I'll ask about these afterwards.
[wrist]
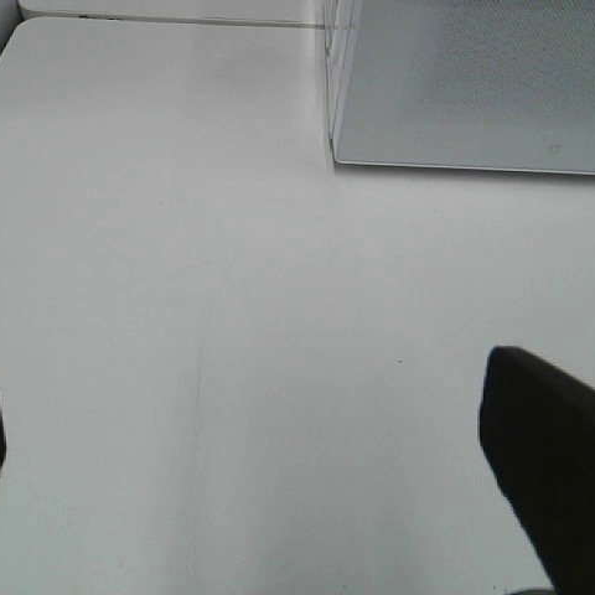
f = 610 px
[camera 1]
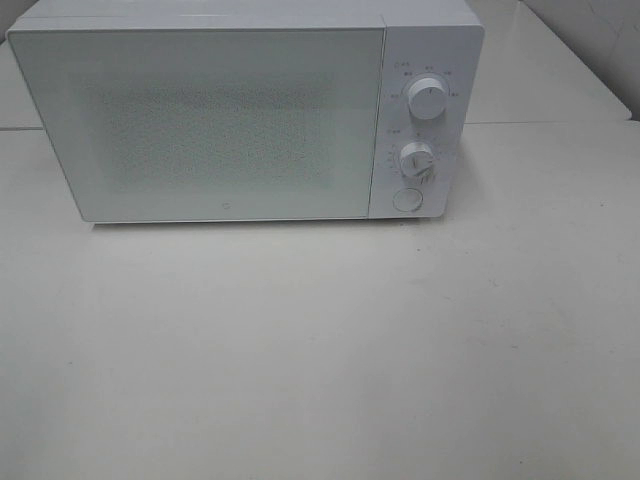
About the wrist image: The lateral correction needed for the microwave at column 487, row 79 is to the right.
